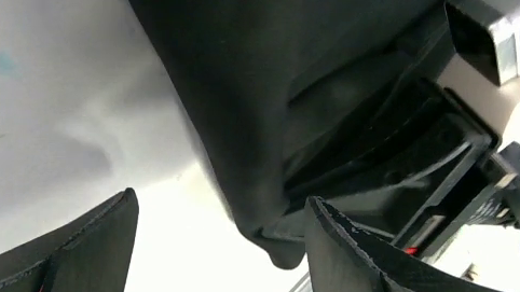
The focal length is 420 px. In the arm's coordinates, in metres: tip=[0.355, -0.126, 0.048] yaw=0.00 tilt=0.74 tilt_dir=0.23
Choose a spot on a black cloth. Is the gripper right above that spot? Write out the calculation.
Black cloth: pixel (285, 5)
Going straight down, the gripper lands at: (160, 149)
Offset right in the image: about 0.028 m
Offset up in the image: about 0.063 m
Image right, in the arm's axes = (cos(yaw), sin(yaw)) = (cos(0.00), sin(0.00)) = (1.000, 0.000)
Image up, in the arm's axes = (-sin(yaw), cos(yaw)) = (0.000, 1.000)
Move = offset right * image right + offset up * image up = 0.028 * (1.000, 0.000) + 0.063 * (0.000, 1.000) = (0.028, 0.063) m
Goal = tip + move = (0.355, -0.126) + (0.028, 0.063) = (0.383, -0.063) m
Length of the move = sqrt(0.028^2 + 0.063^2) = 0.069 m
Lined up (within 0.02 m)? 0.069 >= 0.02, so no
